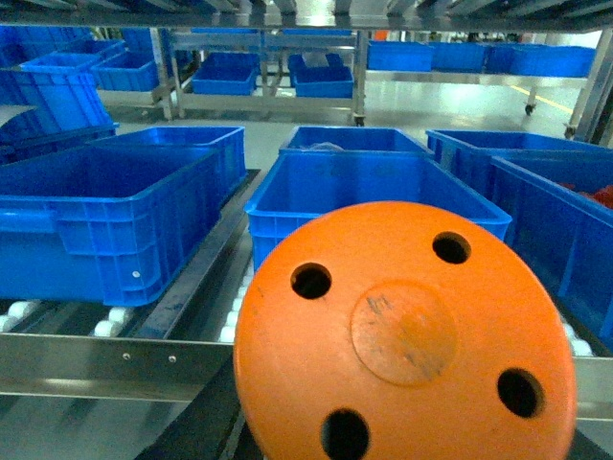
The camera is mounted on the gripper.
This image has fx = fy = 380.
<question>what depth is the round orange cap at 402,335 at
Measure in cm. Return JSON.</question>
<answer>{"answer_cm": 7.3}</answer>
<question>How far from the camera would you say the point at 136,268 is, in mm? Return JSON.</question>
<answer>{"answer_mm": 540}</answer>
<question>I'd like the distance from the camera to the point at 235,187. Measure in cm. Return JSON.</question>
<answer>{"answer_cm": 115.4}</answer>
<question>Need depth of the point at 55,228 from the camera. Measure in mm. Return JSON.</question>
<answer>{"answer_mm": 499}</answer>
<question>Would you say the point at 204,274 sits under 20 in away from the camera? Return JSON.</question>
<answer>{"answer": false}</answer>
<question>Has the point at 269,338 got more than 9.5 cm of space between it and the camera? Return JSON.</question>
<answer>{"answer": false}</answer>
